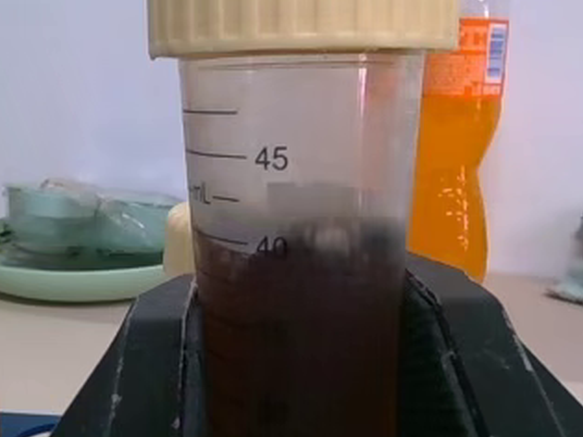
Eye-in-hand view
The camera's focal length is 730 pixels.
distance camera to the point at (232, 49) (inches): 2.8
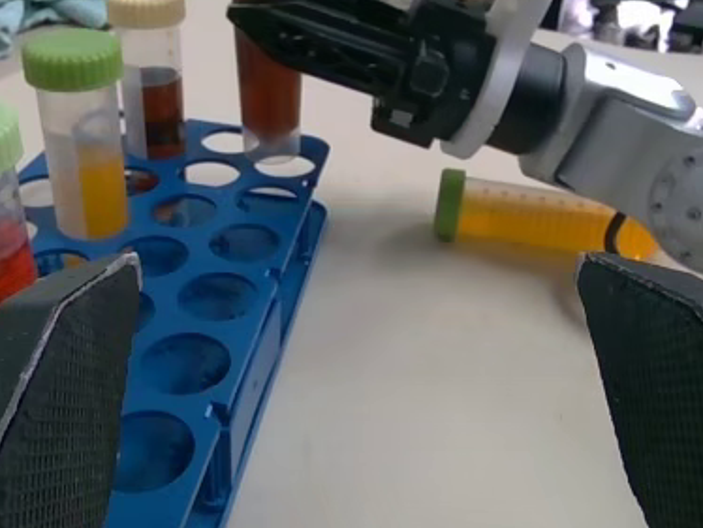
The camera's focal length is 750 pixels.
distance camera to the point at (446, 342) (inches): 12.2
